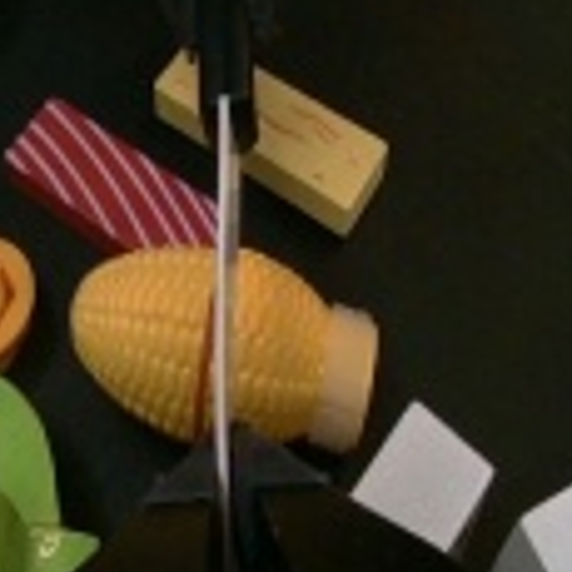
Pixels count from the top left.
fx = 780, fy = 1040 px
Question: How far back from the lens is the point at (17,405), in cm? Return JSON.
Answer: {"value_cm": 18.6}

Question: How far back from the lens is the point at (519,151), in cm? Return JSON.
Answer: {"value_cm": 26.5}

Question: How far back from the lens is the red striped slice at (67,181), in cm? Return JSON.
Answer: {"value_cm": 23.5}

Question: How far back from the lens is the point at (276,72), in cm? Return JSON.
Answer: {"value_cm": 27.9}

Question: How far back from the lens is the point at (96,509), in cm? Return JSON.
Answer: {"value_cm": 19.8}

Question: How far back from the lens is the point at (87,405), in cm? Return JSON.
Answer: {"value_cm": 21.2}

